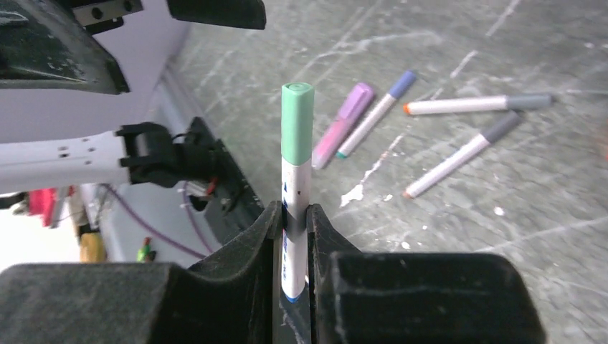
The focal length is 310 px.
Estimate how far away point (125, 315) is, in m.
0.032
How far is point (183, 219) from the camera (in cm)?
60.7
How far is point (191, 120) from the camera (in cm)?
59.3
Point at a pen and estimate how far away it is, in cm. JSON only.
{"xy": [492, 134], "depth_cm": 27.3}
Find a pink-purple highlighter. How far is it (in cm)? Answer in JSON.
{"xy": [360, 98], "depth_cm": 34.9}
